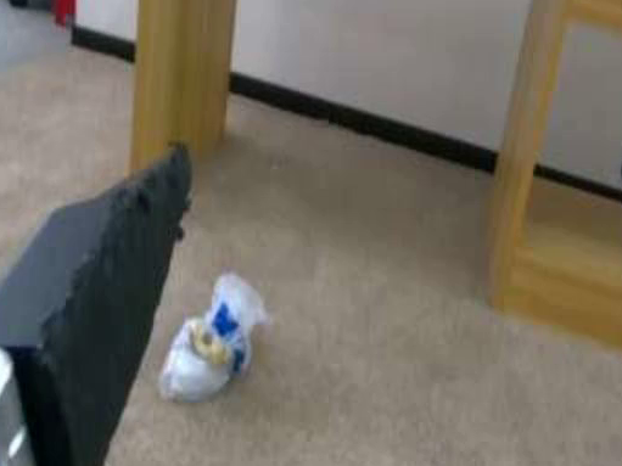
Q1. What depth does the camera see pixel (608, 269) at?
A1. 0.982m

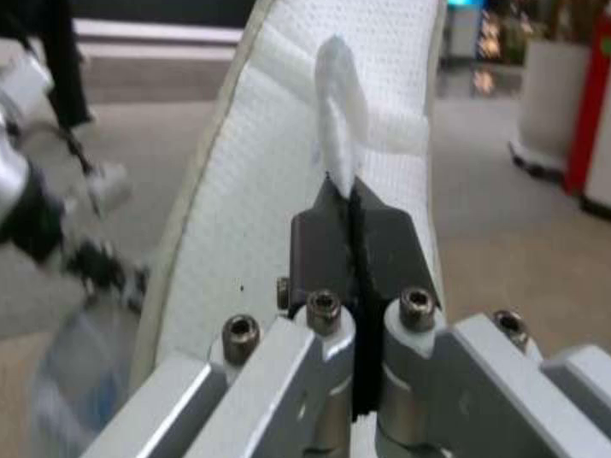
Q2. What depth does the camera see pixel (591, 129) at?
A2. 1.727m

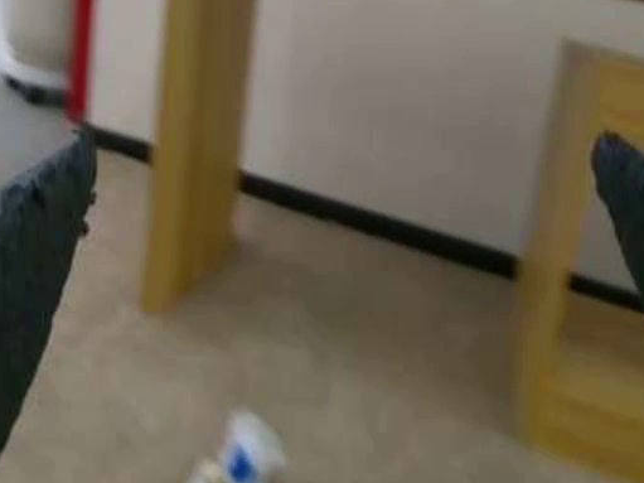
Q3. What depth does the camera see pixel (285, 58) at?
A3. 1.628m

